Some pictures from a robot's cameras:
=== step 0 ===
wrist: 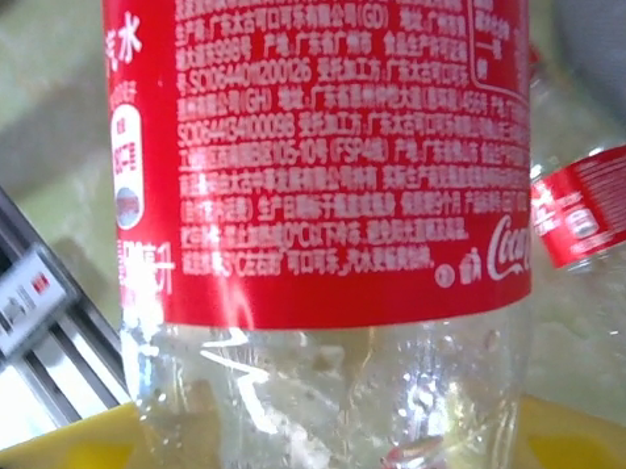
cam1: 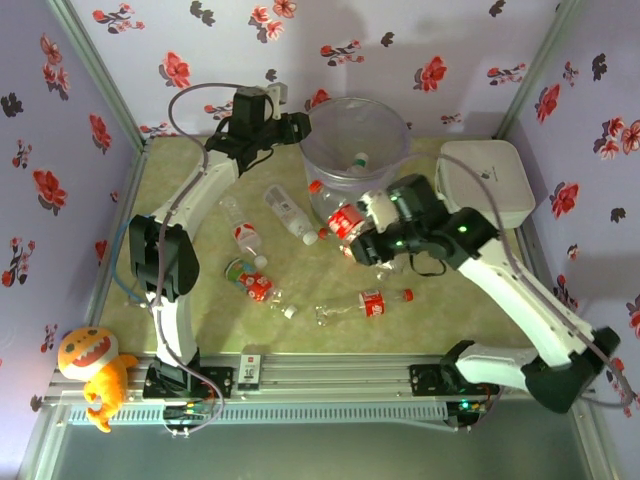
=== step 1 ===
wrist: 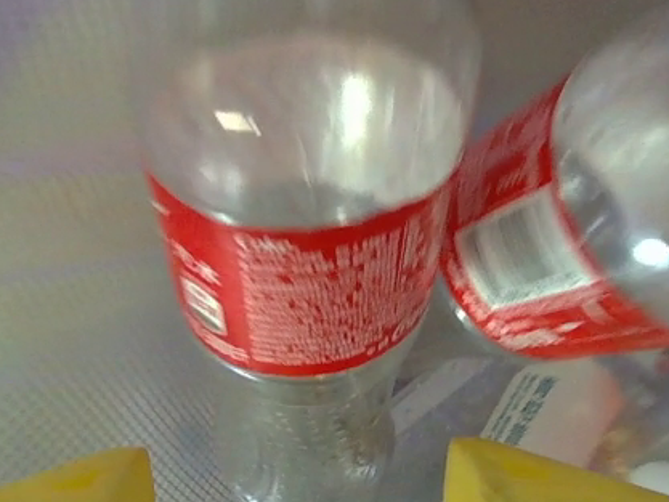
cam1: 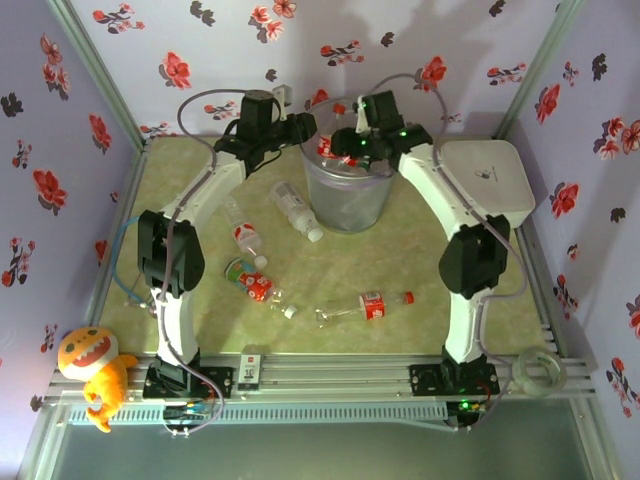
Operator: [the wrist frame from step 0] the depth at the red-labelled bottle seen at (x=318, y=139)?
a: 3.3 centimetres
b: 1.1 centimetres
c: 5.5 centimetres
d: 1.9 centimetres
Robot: c
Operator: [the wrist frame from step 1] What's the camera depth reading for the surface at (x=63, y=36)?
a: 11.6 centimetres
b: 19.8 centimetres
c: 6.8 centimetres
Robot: a
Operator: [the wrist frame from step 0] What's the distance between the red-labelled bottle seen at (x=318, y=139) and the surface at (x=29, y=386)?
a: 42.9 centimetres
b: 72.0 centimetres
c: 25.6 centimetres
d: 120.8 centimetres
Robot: a
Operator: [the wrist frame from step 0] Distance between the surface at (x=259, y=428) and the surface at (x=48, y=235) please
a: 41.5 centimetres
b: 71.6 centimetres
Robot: a
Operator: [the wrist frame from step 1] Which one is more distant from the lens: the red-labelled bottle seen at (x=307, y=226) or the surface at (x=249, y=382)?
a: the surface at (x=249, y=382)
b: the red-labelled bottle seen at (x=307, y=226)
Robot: a
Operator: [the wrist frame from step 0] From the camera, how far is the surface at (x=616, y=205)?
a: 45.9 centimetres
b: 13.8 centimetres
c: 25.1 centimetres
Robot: c
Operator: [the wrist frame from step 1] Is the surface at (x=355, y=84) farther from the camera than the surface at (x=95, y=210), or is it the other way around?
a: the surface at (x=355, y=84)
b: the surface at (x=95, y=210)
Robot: b
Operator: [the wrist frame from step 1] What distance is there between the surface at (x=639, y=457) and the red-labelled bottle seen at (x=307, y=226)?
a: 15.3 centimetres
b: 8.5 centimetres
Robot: a
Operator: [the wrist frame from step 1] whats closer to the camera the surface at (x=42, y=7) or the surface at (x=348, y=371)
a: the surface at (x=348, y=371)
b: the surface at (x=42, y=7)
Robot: b
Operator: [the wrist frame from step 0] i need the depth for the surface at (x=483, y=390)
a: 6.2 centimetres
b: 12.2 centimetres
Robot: a
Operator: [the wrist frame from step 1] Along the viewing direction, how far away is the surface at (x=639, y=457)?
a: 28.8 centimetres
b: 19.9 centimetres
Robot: b
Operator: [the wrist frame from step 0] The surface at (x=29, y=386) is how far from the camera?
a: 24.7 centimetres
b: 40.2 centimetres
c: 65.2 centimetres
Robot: b
